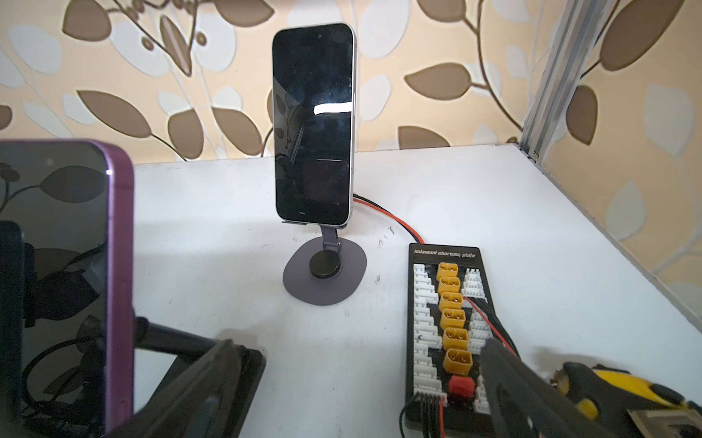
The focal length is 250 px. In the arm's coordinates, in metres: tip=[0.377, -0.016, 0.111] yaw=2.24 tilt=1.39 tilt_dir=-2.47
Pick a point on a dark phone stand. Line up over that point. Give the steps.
Dark phone stand: at (325, 268)
Where the gripper would land: (365, 433)
Offset right in the image ≈ -0.036 m
Offset up in the image ≈ 0.120 m
Image right, in the arm's axes = (cos(yaw), sin(yaw)) = (cos(2.24), sin(2.24)) = (-0.620, 0.784)
Image up, in the arm's axes = (-sin(yaw), cos(yaw)) = (-0.784, -0.620)
Move = offset right × image right + offset up × image up = -0.036 × (-0.620, 0.784) + 0.120 × (-0.784, -0.620) = (-0.072, -0.103) m
New position = tip + move = (0.377, -0.016) + (-0.072, -0.103) = (0.305, -0.119) m
Length of the move = √((-0.072)² + (-0.103)²) = 0.126 m
Lined up already (within 0.02 m)? 0.126 ≥ 0.02, so no
